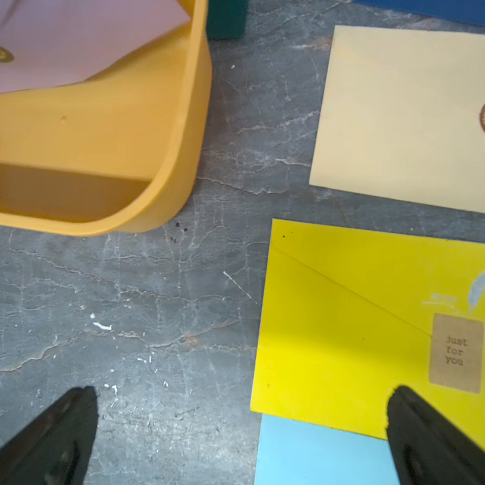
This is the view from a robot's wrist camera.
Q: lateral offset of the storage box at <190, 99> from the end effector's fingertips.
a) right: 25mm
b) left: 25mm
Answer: b
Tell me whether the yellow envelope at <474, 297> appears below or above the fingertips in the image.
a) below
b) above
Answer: b
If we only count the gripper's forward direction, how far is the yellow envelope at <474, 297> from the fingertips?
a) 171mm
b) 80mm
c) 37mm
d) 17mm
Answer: b
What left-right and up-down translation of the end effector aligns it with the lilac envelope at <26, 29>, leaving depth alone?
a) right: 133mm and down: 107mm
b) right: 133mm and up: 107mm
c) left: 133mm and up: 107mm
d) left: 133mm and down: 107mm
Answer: c
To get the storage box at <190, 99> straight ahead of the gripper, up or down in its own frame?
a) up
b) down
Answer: a
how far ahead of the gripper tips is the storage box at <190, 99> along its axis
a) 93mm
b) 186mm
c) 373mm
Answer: a
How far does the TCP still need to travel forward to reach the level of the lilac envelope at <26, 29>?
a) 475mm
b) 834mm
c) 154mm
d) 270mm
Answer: c
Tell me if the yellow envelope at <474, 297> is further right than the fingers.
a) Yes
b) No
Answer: a
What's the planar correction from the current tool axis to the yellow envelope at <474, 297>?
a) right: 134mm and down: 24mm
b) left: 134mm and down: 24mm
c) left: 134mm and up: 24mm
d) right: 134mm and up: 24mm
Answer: a
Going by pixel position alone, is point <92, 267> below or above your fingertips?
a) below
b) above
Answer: b
